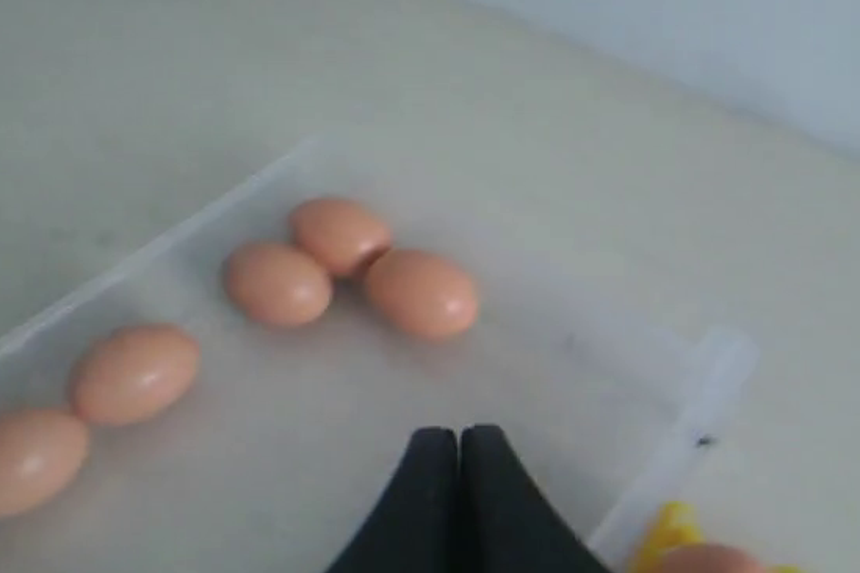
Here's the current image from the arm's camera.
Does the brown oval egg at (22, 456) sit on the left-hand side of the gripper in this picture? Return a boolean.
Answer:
True
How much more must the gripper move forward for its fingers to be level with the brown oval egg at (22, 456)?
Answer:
Approximately 15.9cm.
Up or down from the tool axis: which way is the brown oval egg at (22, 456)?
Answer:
Down.
